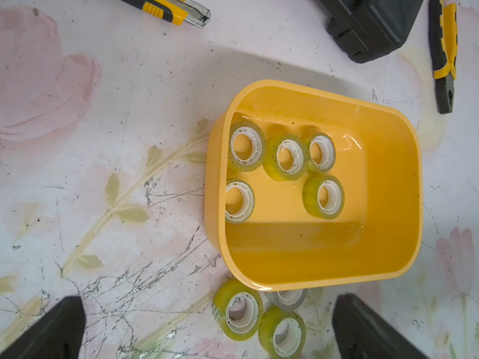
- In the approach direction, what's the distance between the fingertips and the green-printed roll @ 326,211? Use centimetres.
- 18.1 centimetres
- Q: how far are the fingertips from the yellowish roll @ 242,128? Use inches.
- 7.6 inches
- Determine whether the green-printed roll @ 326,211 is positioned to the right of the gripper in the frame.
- Yes
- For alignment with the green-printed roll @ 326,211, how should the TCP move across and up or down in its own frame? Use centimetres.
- 13.1 centimetres right, then 9.5 centimetres down
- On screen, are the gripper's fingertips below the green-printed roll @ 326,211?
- Yes
